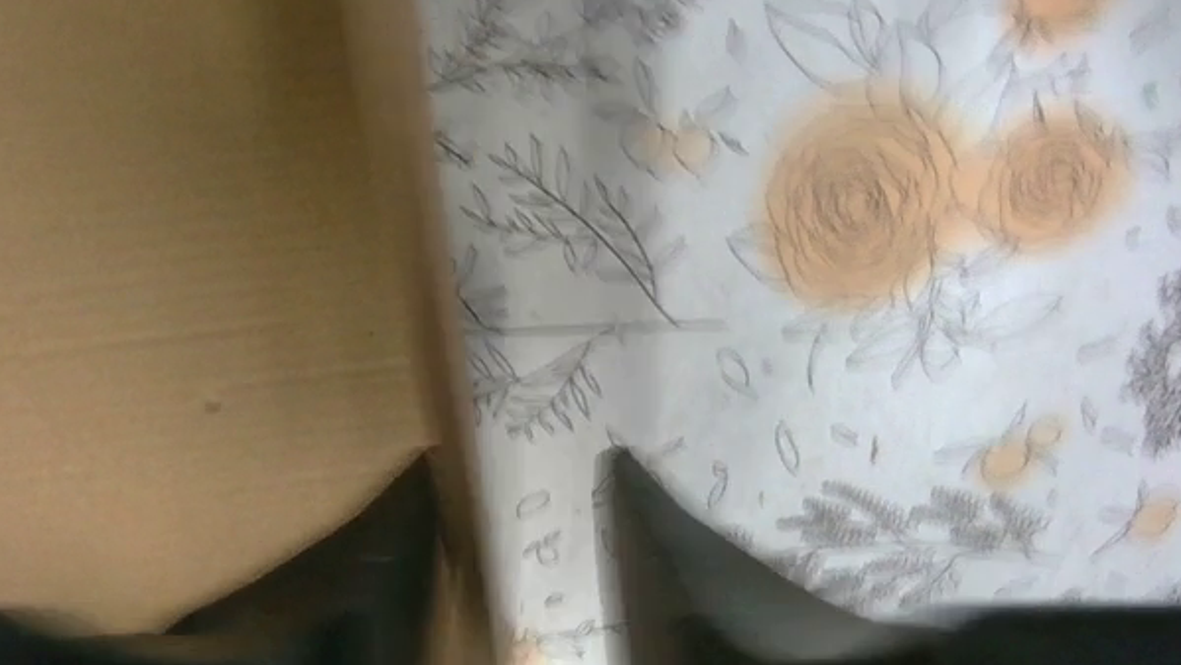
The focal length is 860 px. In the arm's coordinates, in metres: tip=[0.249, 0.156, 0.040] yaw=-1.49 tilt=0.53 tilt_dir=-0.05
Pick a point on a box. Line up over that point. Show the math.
Box: at (69, 346)
Spot straight below the gripper: (512, 381)
Offset right in the image ≈ -0.092 m
Offset up in the image ≈ 0.011 m
Image right, in the arm's axes = (cos(yaw), sin(yaw)) = (cos(-1.49), sin(-1.49)) = (0.081, -0.997)
Image up, in the arm's axes = (-sin(yaw), cos(yaw)) = (0.997, 0.081)
Move = offset right * image right + offset up * image up = -0.092 * (0.081, -0.997) + 0.011 * (0.997, 0.081) = (0.004, 0.093) m
Goal = tip + move = (0.249, 0.156) + (0.004, 0.093) = (0.253, 0.249) m
Distance to move = sqrt(0.004^2 + 0.093^2) = 0.093 m
Lined up to begin with (within 0.02 m)? 0.093 >= 0.02, so no
